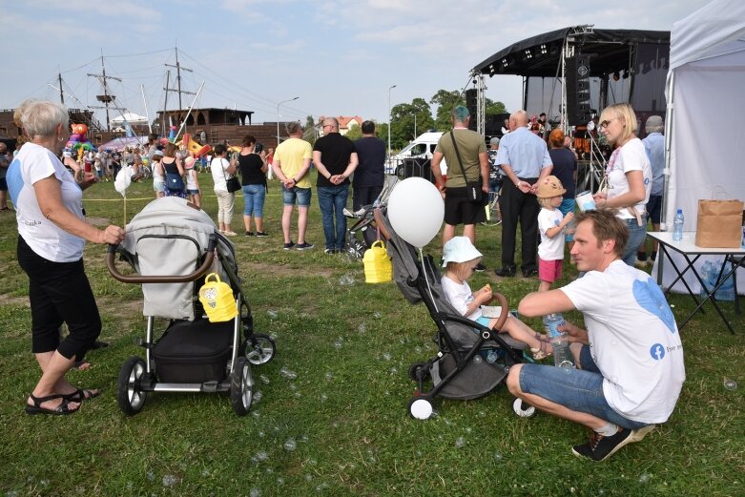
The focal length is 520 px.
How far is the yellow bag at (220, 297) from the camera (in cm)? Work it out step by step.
Edge pixels: (206, 276), (228, 321)
True span ≈ 27.1 cm
Span in pixels = √((228 - 206)² + (321 - 276)²) = 50 px
Distance from the camera = focal length × true span / span in pixels = 520 × 27.1 / 50 = 281.8 cm
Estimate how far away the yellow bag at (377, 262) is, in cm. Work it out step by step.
Edge pixels: (376, 240), (383, 283)
True span ≈ 25.8 cm
Span in pixels = √((383 - 376)² + (283 - 240)²) = 44 px
Distance from the camera = focal length × true span / span in pixels = 520 × 25.8 / 44 = 304.9 cm
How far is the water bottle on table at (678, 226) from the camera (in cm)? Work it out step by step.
Edge pixels: (679, 208), (676, 241)
True span ≈ 27.4 cm
Span in pixels = √((679 - 676)² + (241 - 208)²) = 33 px
Distance from the camera = focal length × true span / span in pixels = 520 × 27.4 / 33 = 431.8 cm
